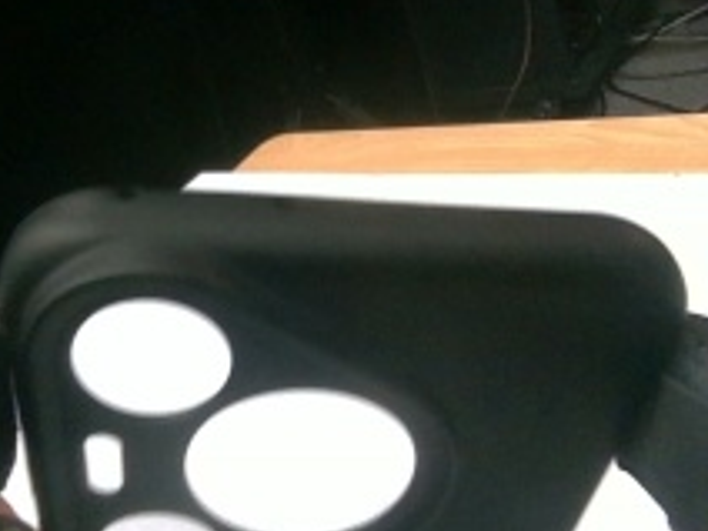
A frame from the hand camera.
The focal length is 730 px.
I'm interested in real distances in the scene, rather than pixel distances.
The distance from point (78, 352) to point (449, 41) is 1591 mm.
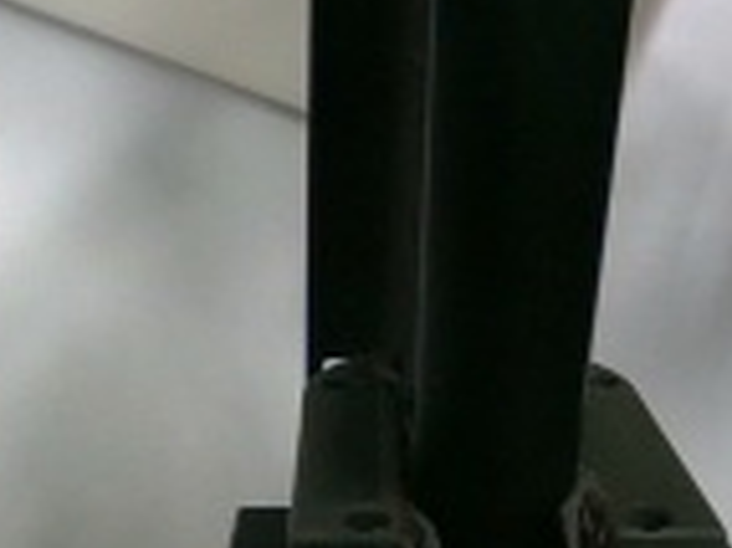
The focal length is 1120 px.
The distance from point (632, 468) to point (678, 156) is 210 mm.
